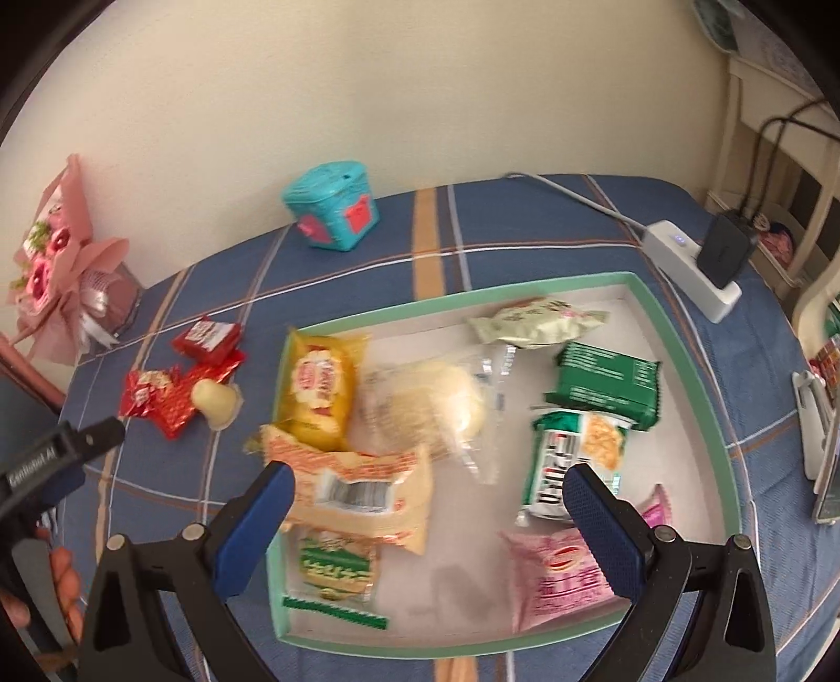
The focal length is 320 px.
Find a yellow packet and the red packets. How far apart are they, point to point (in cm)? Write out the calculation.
Yellow packet: at (320, 394), depth ~ 19.1 cm
Red packets: at (178, 394), depth ~ 25.9 cm
Offset in the image plane ~ 18.9 cm
Depth offset = 25.9 - 19.1 = 6.8 cm
Distance = sqrt(offset in the image plane**2 + depth offset**2) = sqrt(18.9**2 + 6.8**2) = 20.1 cm
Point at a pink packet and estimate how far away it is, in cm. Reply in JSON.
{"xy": [556, 577], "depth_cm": 12.4}
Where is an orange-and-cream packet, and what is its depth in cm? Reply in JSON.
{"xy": [363, 488], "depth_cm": 15.1}
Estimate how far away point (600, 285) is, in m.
0.230
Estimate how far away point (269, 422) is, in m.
0.243
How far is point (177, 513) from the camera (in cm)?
21.1
